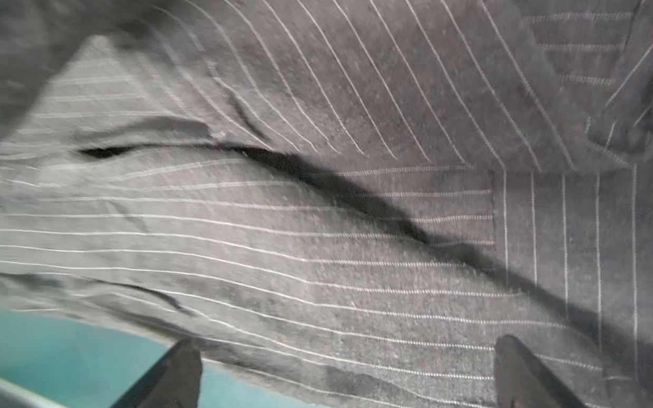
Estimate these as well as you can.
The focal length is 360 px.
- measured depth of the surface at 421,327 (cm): 17.4
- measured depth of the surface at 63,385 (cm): 33.2
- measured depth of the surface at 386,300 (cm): 17.6
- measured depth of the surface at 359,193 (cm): 19.0
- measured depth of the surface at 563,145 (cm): 14.7
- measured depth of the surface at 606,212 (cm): 14.6
